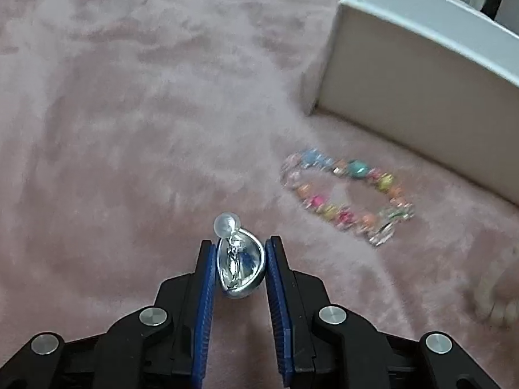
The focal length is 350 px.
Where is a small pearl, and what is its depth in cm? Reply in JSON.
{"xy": [237, 264], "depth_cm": 11.6}
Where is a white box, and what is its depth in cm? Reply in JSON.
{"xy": [460, 87], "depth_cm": 20.3}
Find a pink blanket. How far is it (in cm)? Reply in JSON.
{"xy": [2, 140], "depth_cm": 16.9}
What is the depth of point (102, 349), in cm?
6.6
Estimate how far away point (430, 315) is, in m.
0.154
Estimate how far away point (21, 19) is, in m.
0.253
